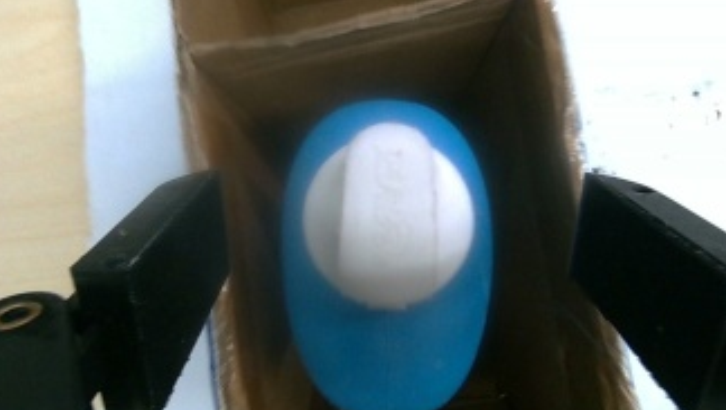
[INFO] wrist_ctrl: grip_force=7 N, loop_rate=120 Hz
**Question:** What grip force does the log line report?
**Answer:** 7 N

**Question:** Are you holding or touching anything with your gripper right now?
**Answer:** My two black fingers are on either side of the cardboard box, but I can't tell for sure whether they're touching it.

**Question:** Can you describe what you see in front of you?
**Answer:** I'm looking down into an open brown cardboard box with a blue, rounded object inside that has a white cap or knob on top. My black gripper fingers are visible on the left and right. Around the box there are white surfaces, with a strip of light wood on the left.

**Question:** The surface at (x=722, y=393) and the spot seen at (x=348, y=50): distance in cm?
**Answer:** 11.5

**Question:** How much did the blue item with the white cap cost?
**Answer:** I can't tell its price from here.

